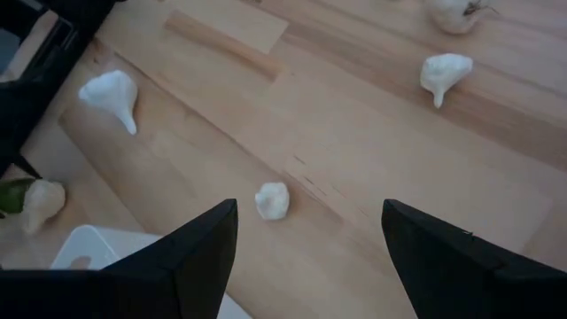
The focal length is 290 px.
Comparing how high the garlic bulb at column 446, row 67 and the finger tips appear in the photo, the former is higher.
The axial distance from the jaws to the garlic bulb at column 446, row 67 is 12.1 centimetres.
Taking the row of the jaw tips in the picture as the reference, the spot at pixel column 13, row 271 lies below it.
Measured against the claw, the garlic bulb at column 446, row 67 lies right.
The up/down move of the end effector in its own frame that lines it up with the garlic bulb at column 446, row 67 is 4.6 centimetres up.
